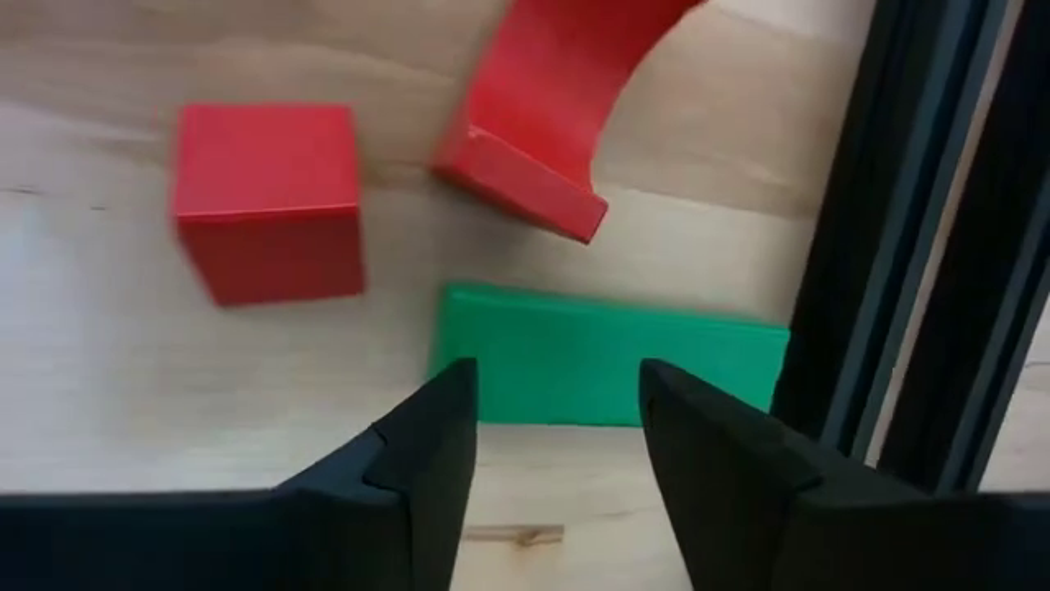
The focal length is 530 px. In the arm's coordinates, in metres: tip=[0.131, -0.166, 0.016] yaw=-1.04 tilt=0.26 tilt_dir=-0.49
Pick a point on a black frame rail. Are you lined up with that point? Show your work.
Black frame rail: at (919, 247)
Going straight down, the gripper lands at: (546, 352)
Gap right in the image ~ 0.118 m
Gap up in the image ~ 0.023 m
Image right, in the arm's axes = (cos(yaw), sin(yaw)) = (cos(-1.04), sin(-1.04)) = (0.506, -0.862)
Image up, in the arm's axes = (-sin(yaw), cos(yaw)) = (0.862, 0.506)
Move = gap right * image right + gap up * image up = 0.118 * (0.506, -0.862) + 0.023 * (0.862, 0.506) = (0.080, -0.090) m
Target = tip + move = (0.131, -0.166) + (0.080, -0.090) = (0.211, -0.256) m
Distance to move = sqrt(0.080**2 + (-0.090)**2) = 0.120 m
Lined up (within 0.02 m)? 0.120 >= 0.02, so no
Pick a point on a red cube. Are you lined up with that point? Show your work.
Red cube: at (266, 202)
Going straight down, the gripper lands at: (546, 352)
Gap right in the image ~ -0.057 m
Gap up in the image ~ 0.038 m
Image right, in the arm's axes = (cos(yaw), sin(yaw)) = (cos(-1.04), sin(-1.04)) = (0.506, -0.862)
Image up, in the arm's axes = (-sin(yaw), cos(yaw)) = (0.862, 0.506)
Move = gap right * image right + gap up * image up = -0.057 * (0.506, -0.862) + 0.038 * (0.862, 0.506) = (0.004, 0.068) m
Target = tip + move = (0.131, -0.166) + (0.004, 0.068) = (0.135, -0.098) m
Distance to move = sqrt(0.004**2 + 0.068**2) = 0.068 m
Lined up (within 0.02 m)? 0.068 >= 0.02, so no
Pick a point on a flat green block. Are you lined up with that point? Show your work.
Flat green block: at (607, 352)
Going straight down, the gripper lands at: (546, 352)
Gap right in the image ~ 0.016 m
Gap up in the image ~ -0.002 m
Image right, in the arm's axes = (cos(yaw), sin(yaw)) = (cos(-1.04), sin(-1.04)) = (0.506, -0.862)
Image up, in the arm's axes = (-sin(yaw), cos(yaw)) = (0.862, 0.506)
Move = gap right * image right + gap up * image up = 0.016 * (0.506, -0.862) + (-0.002) * (0.862, 0.506) = (0.006, -0.015) m
Target = tip + move = (0.131, -0.166) + (0.006, -0.015) = (0.137, -0.181) m
Distance to move = sqrt(0.006**2 + (-0.015)**2) = 0.016 m
Lined up (within 0.02 m)? 0.016 < 0.02, so yes
